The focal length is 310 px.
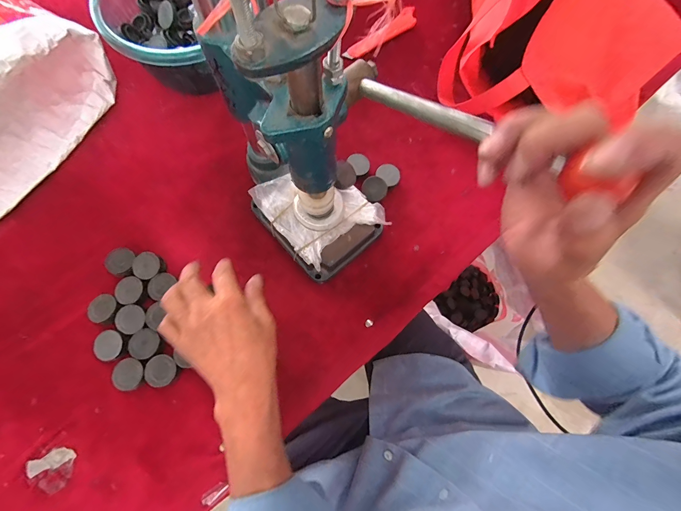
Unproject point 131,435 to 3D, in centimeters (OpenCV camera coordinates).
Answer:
(-22.7, 19.6, 33.7)

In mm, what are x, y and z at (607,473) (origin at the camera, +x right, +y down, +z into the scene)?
(206, 167, 240)

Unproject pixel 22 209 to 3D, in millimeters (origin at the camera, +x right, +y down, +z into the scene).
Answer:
(-412, -59, 403)

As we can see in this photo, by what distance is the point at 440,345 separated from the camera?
56.8 centimetres

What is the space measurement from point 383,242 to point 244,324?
204mm

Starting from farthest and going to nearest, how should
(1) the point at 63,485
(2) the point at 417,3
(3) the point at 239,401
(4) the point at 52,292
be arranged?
1. (2) the point at 417,3
2. (4) the point at 52,292
3. (1) the point at 63,485
4. (3) the point at 239,401

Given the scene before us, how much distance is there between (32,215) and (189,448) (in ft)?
1.17

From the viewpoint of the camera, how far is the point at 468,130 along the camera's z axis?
21.1cm

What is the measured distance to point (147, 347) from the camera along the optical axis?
1.143 feet

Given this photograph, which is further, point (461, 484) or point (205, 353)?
point (461, 484)

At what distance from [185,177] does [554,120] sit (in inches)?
16.90

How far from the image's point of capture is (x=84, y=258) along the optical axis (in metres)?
0.39

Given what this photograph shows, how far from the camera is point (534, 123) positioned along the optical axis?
0.574 ft

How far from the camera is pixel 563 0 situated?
35.7 cm

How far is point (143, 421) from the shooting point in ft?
1.11

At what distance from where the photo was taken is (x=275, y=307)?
1.249 ft

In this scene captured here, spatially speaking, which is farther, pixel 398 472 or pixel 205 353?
pixel 398 472

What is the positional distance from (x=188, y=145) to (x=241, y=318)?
0.29 metres

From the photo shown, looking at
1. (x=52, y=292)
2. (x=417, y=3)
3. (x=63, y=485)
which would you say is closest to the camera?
(x=63, y=485)

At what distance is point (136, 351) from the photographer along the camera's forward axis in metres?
0.35

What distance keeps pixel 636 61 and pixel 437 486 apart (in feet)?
1.83

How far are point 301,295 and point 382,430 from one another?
25.2 cm
